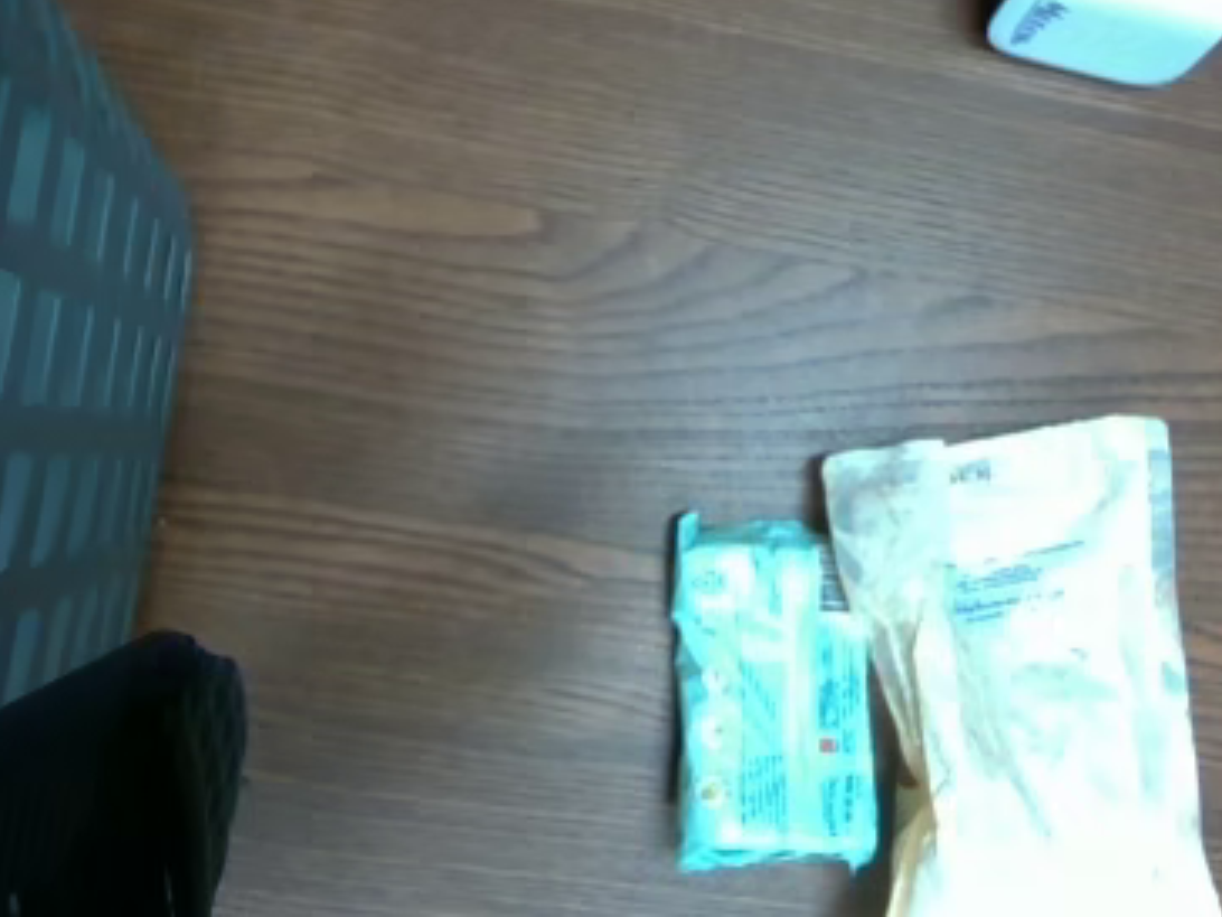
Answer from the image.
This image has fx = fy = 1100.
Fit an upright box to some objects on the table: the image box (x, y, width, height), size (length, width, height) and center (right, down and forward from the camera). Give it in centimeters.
small light blue packet: [671, 511, 209, 359], [11.5, 6.9, 3.5], [5.9, 8.3, 41.2] cm

